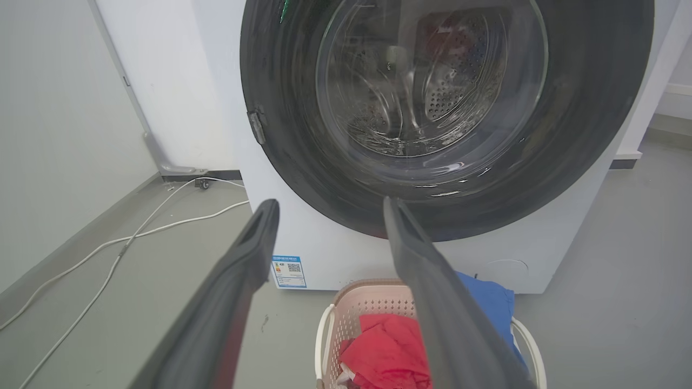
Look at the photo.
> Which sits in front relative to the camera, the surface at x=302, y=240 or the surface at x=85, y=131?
the surface at x=302, y=240
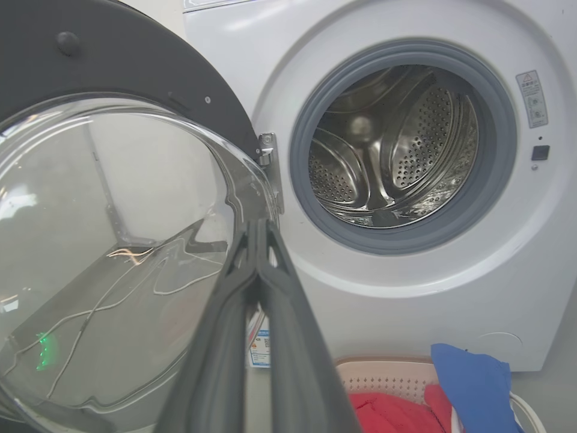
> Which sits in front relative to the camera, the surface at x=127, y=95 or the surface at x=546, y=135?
the surface at x=127, y=95
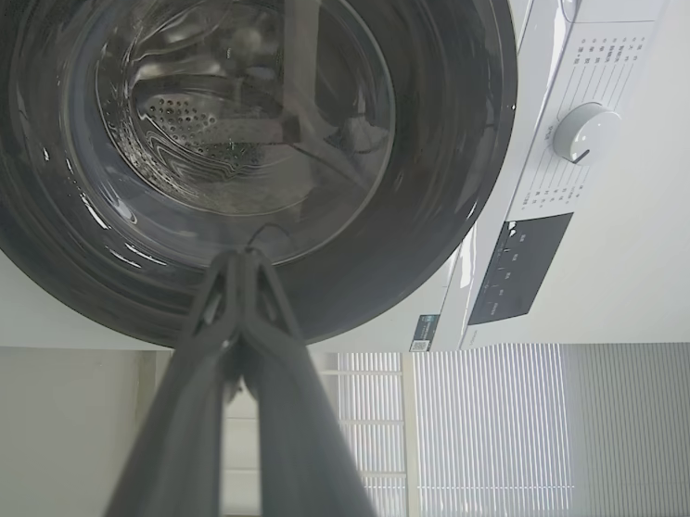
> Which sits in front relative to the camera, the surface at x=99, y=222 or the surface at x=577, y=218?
the surface at x=99, y=222
